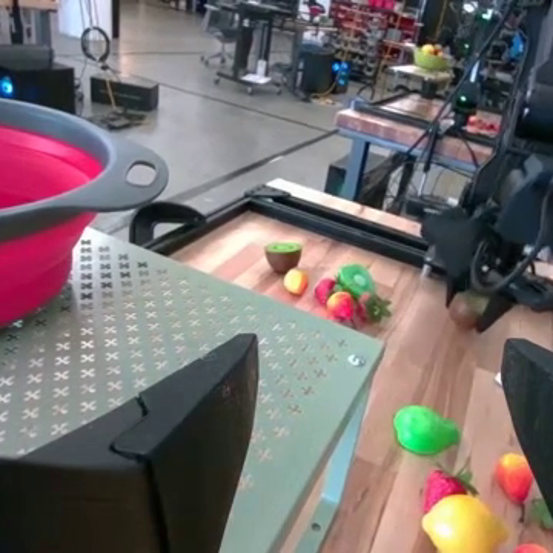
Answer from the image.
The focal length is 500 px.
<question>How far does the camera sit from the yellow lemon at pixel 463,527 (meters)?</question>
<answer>Its depth is about 0.336 m.</answer>
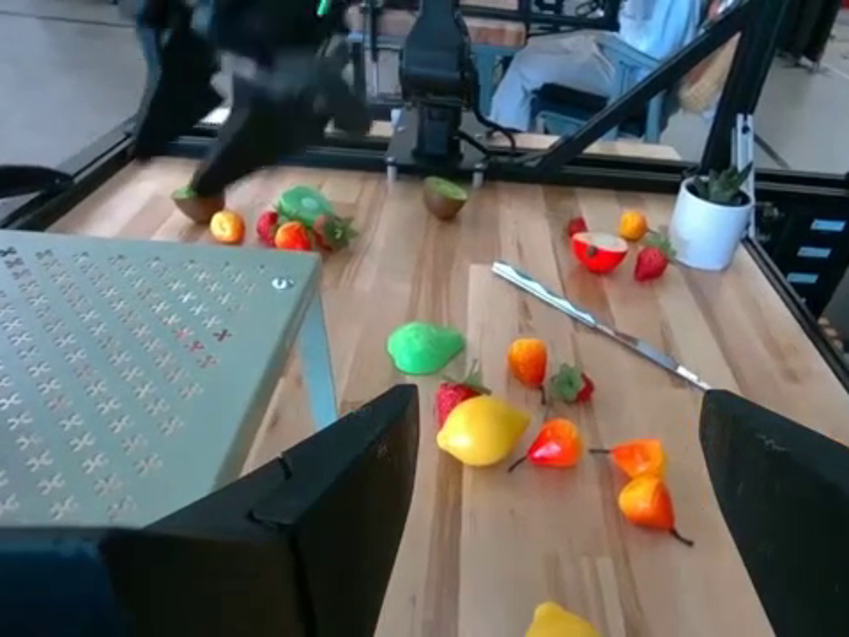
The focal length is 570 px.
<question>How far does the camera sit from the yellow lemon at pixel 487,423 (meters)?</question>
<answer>Its depth is about 0.358 m.</answer>
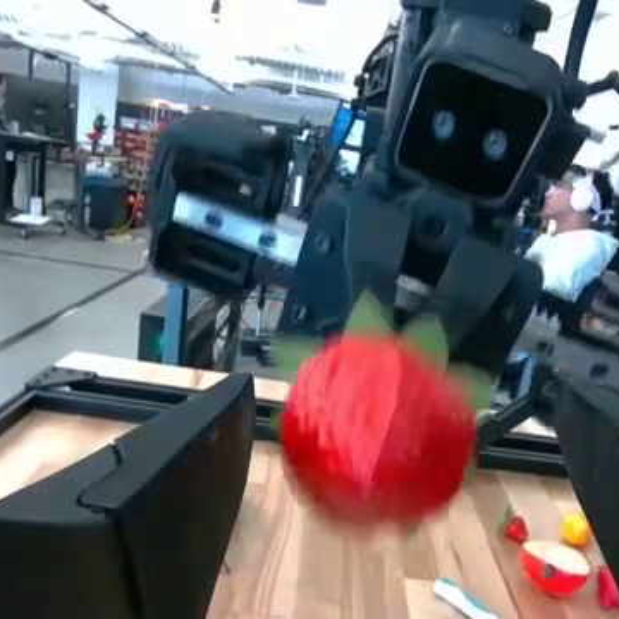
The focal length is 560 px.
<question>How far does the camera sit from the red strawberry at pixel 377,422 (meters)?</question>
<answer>Its depth is about 0.081 m.</answer>
